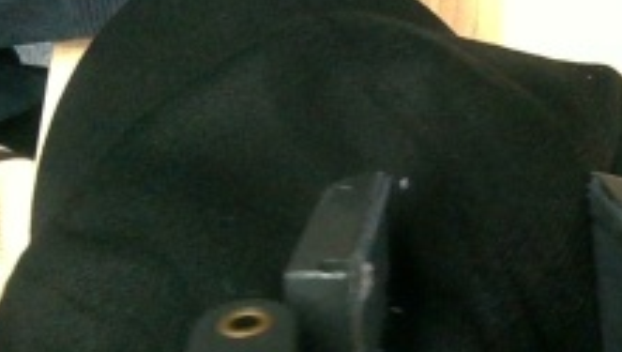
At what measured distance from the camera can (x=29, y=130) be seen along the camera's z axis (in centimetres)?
48.7

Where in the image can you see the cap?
(392,167)

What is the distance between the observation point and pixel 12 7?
14.25 inches

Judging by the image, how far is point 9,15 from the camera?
14.47 inches

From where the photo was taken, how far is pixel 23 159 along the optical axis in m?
0.442
